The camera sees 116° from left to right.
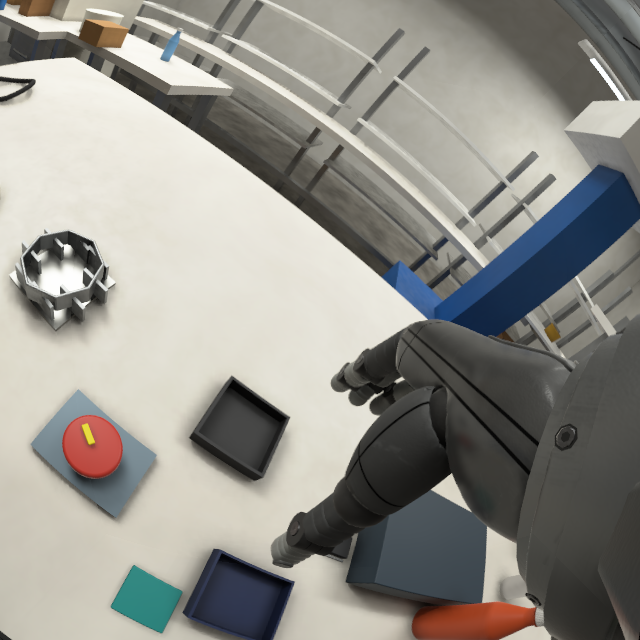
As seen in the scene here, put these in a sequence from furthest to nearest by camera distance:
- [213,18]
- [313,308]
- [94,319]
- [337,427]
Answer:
[213,18] → [313,308] → [337,427] → [94,319]

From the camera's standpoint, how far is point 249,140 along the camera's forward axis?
10.557 feet

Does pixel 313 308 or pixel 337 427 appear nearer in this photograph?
pixel 337 427

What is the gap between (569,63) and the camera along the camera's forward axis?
2.170 meters

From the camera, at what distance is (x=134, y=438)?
0.974ft

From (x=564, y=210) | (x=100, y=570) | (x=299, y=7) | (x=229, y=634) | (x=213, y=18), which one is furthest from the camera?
(x=213, y=18)

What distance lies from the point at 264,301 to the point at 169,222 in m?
0.241

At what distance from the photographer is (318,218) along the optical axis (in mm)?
2953

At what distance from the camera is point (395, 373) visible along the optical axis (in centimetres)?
16.3

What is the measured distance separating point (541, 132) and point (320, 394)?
4.536 m

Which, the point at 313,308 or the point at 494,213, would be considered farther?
the point at 494,213

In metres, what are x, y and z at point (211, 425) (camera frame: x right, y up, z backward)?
(-0.137, -0.134, -0.370)

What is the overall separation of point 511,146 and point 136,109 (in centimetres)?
424.6

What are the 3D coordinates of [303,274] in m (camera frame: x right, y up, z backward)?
(-0.036, 0.100, -0.693)

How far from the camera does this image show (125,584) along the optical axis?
19.4 centimetres

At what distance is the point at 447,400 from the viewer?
0.225 feet

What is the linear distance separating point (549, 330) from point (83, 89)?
10.964 feet

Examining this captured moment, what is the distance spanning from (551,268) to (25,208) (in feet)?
6.164

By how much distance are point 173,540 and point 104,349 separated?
245mm

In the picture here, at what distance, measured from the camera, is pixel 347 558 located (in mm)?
357

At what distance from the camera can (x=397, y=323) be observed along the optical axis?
0.821 metres

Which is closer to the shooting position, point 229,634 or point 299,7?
point 229,634

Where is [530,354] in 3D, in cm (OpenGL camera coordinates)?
(4.8, -0.8, -6.1)
